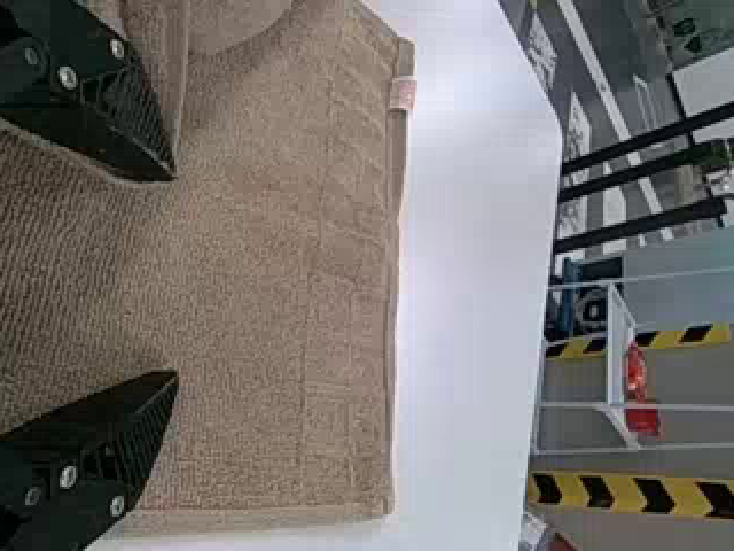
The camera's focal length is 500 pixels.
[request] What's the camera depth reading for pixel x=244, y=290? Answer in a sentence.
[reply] The depth of pixel x=244, y=290 is 23.8 cm.
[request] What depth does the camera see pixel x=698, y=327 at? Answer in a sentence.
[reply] The scene depth at pixel x=698, y=327 is 202.0 cm.
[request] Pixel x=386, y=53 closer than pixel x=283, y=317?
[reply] nope
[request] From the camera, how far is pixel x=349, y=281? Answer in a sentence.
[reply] From the viewpoint of this photo, pixel x=349, y=281 is 28.8 cm away.
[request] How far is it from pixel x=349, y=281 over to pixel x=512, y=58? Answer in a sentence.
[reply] distance from pixel x=349, y=281 to pixel x=512, y=58 is roughly 44.4 cm
